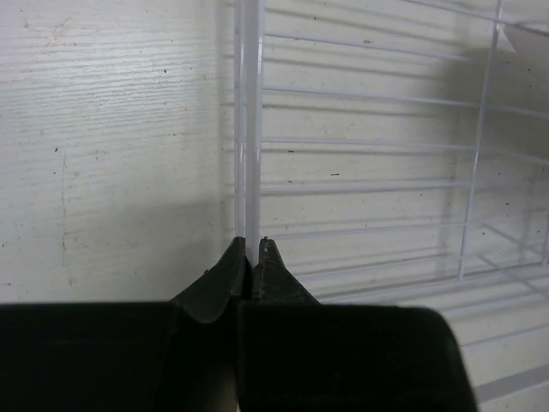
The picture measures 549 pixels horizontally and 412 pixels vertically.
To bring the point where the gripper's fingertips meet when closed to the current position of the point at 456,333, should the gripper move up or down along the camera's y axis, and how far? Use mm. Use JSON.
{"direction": "down", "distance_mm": 103}

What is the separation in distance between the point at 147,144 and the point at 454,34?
0.247 m

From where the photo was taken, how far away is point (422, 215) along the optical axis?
281 mm

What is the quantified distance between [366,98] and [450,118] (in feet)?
0.277

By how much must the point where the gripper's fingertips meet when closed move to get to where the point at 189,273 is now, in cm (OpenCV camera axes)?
(-4.6, 2.5, 7.1)

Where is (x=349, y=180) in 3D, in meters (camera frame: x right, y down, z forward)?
(0.061, -0.021, 0.251)

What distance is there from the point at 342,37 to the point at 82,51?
6.43 inches

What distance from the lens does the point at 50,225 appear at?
0.617ft

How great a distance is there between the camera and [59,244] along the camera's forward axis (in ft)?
0.627

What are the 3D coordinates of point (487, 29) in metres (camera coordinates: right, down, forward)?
(0.180, -0.147, 0.273)

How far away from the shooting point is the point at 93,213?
0.639 ft

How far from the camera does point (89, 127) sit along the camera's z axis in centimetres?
18.7

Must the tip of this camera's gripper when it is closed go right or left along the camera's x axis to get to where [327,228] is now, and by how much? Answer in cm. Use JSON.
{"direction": "right", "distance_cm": 4.9}

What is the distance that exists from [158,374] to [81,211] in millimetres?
180

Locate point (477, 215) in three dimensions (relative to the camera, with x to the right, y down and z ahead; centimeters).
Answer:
(19.1, 0.5, 30.5)

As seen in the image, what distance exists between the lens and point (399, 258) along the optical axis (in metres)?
0.280

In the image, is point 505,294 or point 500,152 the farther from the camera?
point 505,294

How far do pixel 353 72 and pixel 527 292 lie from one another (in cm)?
30.1

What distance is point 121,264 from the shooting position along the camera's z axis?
0.205 meters

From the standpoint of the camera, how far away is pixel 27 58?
0.172m

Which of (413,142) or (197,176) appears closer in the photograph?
(197,176)

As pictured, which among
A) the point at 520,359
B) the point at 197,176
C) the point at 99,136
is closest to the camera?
the point at 99,136

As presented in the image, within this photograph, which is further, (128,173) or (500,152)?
(500,152)

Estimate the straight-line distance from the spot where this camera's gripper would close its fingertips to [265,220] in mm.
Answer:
84

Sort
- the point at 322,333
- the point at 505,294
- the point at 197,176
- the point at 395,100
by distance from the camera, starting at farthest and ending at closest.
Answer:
the point at 505,294, the point at 395,100, the point at 197,176, the point at 322,333

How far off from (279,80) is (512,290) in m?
0.318

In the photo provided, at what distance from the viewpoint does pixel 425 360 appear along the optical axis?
0.102 feet
